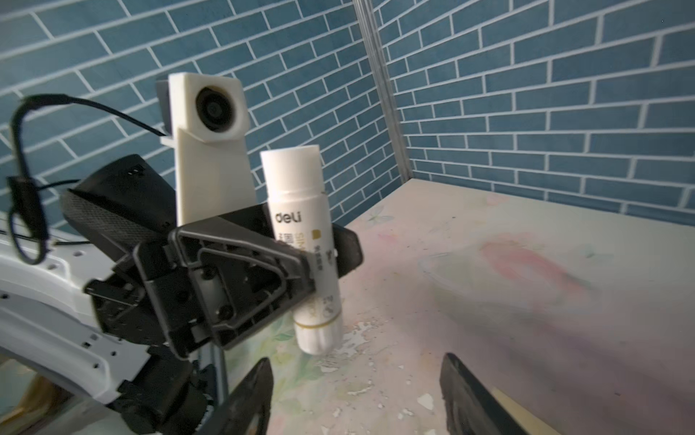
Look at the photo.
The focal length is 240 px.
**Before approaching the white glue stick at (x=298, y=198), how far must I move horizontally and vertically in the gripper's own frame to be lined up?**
left by 2.1 centimeters, up by 5.3 centimeters

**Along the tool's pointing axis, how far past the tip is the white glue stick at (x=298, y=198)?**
3.1 centimeters

